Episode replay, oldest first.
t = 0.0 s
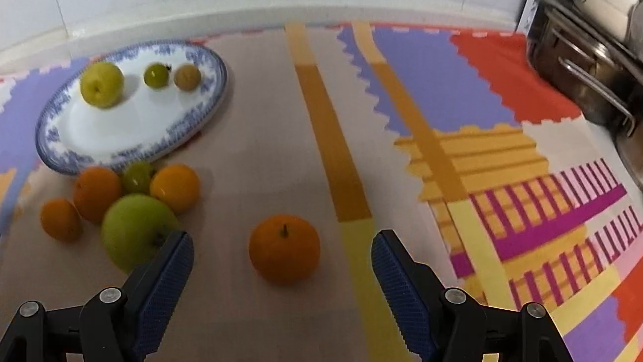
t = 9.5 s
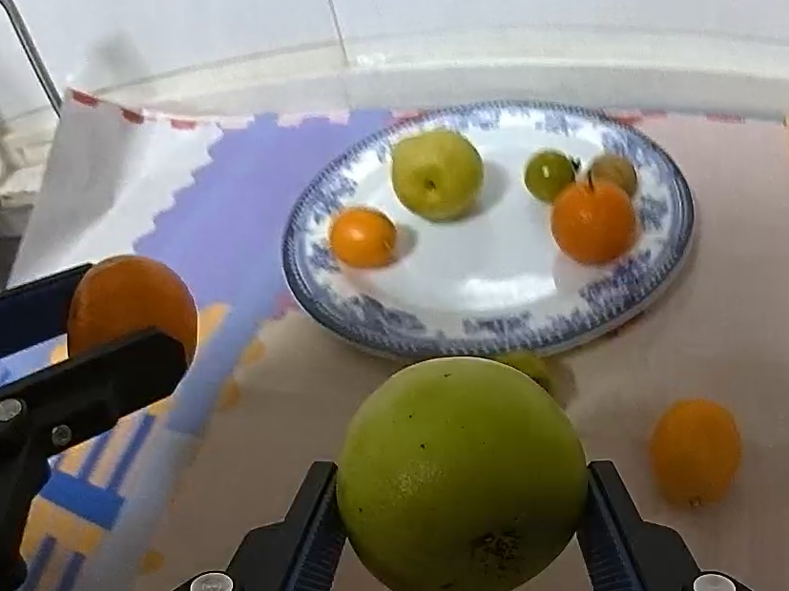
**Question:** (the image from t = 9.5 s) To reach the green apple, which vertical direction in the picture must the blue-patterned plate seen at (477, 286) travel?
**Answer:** up

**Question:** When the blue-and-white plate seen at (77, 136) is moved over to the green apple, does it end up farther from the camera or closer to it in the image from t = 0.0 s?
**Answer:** closer

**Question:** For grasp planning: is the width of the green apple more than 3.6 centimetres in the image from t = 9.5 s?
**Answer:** yep

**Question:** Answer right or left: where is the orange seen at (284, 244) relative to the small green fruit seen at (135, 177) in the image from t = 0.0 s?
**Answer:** right

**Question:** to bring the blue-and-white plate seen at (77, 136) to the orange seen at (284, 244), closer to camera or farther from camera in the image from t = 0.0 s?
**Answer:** closer

